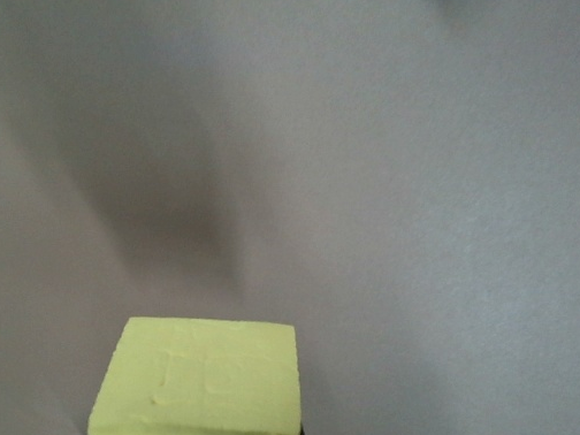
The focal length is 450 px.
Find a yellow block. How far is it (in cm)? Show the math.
Position in the image: (195, 424)
Opposite edges: (89, 434), (298, 434)
Size in pixels = 298 - 89 = 209 px
Actual size ≈ 5.8 cm
Distance from the camera = focal length * actual size / size in pixels = 450 * 5.8 / 209 = 12.5 cm
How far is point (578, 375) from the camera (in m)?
0.250
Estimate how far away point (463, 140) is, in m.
0.220
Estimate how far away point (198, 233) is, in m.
0.267
